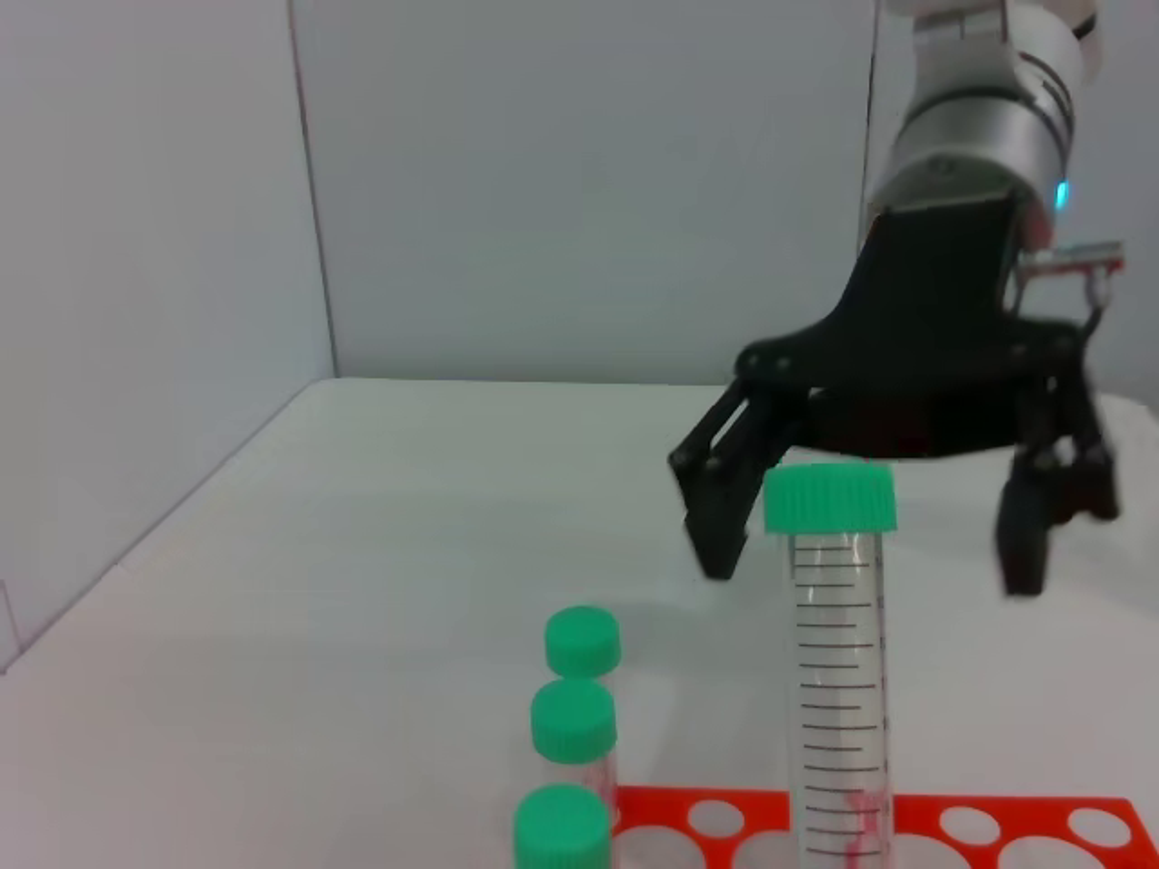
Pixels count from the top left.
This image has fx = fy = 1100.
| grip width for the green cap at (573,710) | 2.0 cm |
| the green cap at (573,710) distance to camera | 27.0 cm |
